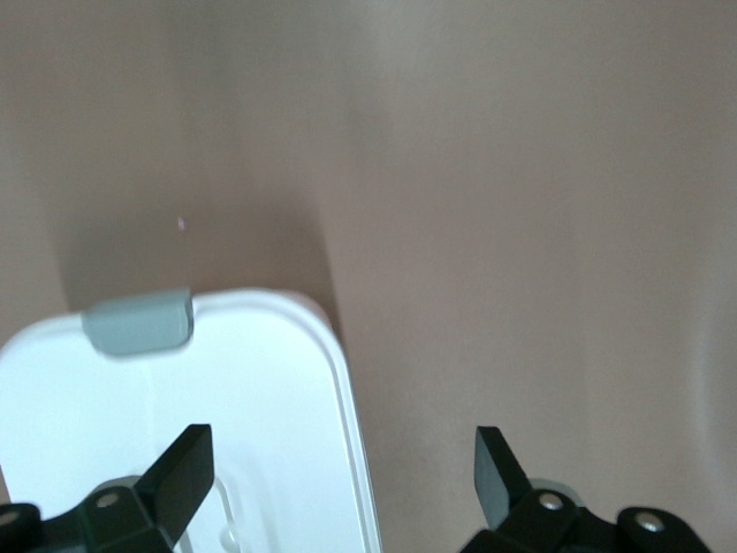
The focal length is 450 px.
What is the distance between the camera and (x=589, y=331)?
1.409 ft

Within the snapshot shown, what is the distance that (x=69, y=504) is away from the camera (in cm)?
29.9

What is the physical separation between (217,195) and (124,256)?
10.7 centimetres

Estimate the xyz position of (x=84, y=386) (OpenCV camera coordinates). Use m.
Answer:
(-0.181, 0.066, 0.278)

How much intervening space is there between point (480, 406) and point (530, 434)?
60 millimetres

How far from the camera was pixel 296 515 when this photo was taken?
29.8cm

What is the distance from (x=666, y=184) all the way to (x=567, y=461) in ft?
0.935

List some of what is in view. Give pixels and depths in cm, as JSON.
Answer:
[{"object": "grey clip", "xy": [138, 320], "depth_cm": 26.6}]

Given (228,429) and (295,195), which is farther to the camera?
(295,195)

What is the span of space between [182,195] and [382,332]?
0.226 m

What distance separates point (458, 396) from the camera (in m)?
0.441

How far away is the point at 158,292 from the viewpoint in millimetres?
425

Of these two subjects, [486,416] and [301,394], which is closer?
[301,394]

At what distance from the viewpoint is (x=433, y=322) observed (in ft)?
1.406

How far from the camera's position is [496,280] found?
16.60 inches

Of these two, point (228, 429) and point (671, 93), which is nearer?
point (228, 429)

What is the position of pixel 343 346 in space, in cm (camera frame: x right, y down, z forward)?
(-2.8, 6.3, 43.3)

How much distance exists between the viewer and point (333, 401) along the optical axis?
0.916 feet
